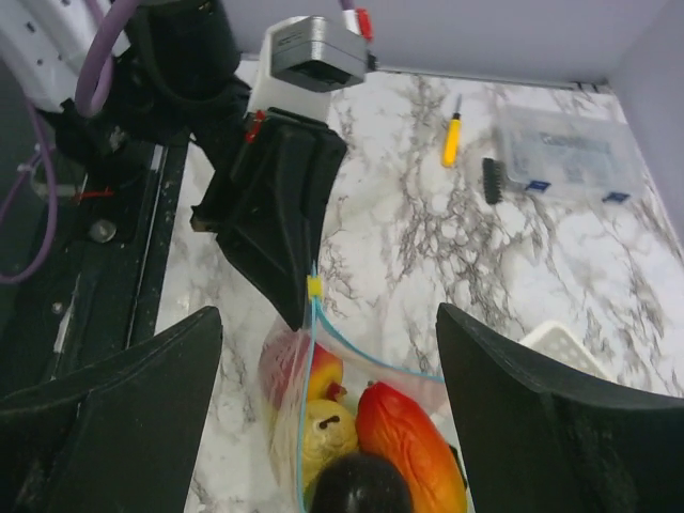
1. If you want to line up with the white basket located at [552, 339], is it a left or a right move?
Right
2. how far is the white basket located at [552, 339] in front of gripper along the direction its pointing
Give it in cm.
14.0 cm
